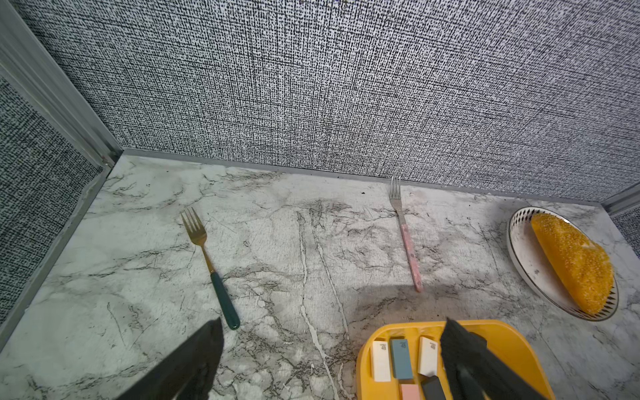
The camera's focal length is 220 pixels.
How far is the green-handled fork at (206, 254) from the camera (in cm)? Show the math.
Physical span ~ 20.0 cm
Opposite edges: (186, 208), (238, 327)
Apparent span = sqrt((238 - 186)**2 + (327 - 208)**2) = 130 px
Depth = focal length * physical span / apparent span = 220 * 20.0 / 130 = 33.8 cm
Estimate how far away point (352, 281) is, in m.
0.361
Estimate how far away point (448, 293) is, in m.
0.376
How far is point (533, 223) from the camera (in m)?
0.435
